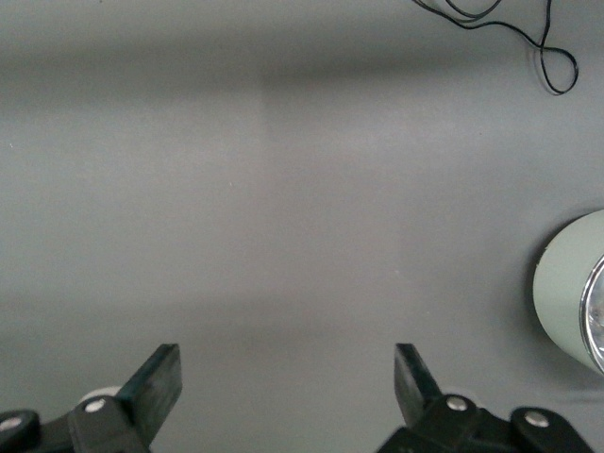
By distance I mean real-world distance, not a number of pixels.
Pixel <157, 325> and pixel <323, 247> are 0.324 m apart.
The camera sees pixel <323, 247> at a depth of 0.602 m.
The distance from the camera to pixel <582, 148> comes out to 0.554 m.
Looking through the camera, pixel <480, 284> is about 0.588 m away.
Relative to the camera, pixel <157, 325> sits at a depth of 0.640 m.
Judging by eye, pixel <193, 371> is 0.643 m from the camera.
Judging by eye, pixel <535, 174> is 0.564 m from the camera.
